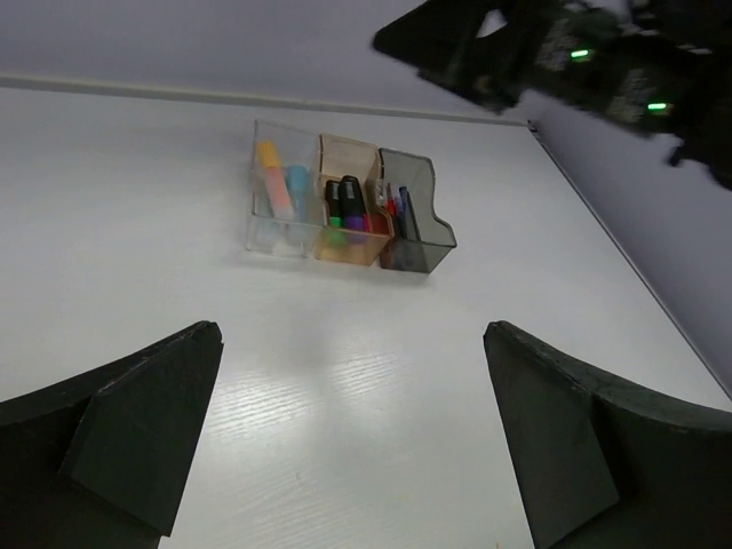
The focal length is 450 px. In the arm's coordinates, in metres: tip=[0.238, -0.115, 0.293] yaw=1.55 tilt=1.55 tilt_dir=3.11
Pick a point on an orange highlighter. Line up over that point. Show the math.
Orange highlighter: pixel (280, 200)
Going straight down, the gripper lands at: (241, 502)
Offset right in the picture ~ -0.010 m (measured in the arm's xy plane; from this camera angle, the point appears right of the landing spot)
Offset up in the picture ~ 0.325 m
Picture right, in the arm's axes = (cos(yaw), sin(yaw)) = (cos(1.55), sin(1.55)) = (0.021, 1.000)
Picture up, in the arm's axes = (-sin(yaw), cos(yaw)) = (-1.000, 0.021)
Move = offset right * picture right + offset up * picture up = -0.010 * (0.021, 1.000) + 0.325 * (-1.000, 0.021) = (-0.325, -0.003) m
New position = tip + move = (0.238, -0.115) + (-0.325, -0.003) = (-0.087, -0.118) m
Distance to move = sqrt((-0.325)**2 + (-0.003)**2) = 0.325 m
Lined up already (within 0.02 m)? 0.325 >= 0.02, so no
